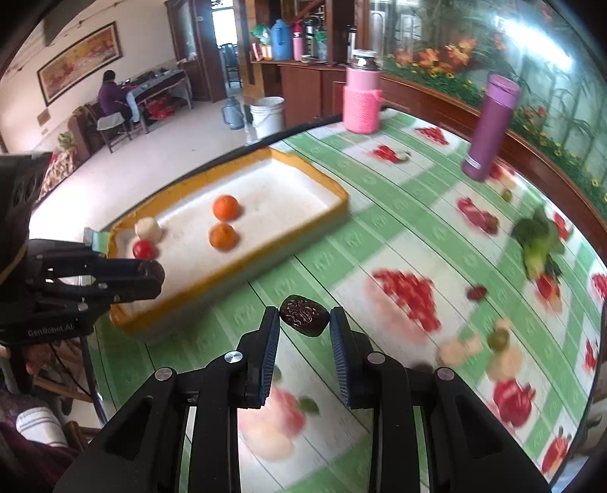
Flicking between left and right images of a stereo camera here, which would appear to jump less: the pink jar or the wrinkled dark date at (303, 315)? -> the pink jar
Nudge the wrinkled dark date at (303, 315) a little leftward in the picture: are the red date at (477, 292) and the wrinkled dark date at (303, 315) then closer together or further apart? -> further apart
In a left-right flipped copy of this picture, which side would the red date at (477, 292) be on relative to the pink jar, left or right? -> left
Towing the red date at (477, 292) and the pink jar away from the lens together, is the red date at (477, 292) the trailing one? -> yes
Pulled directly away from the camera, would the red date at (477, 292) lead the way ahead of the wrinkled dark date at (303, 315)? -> yes
